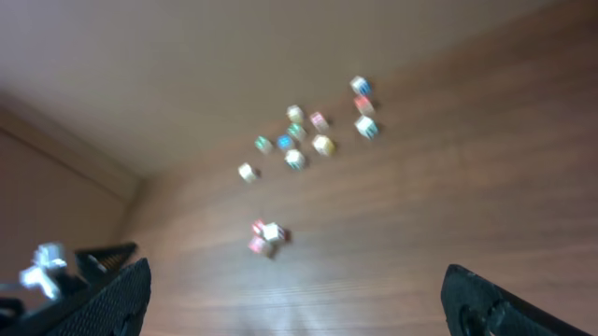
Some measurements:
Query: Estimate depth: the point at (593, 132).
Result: Close to 44.5 cm.
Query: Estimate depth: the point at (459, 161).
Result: Close to 53.2 cm.
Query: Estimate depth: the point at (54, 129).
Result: Close to 99.6 cm.
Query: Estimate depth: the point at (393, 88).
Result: Close to 72.6 cm.
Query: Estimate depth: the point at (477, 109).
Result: Close to 57.1 cm.
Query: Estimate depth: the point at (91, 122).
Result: Close to 97.5 cm.
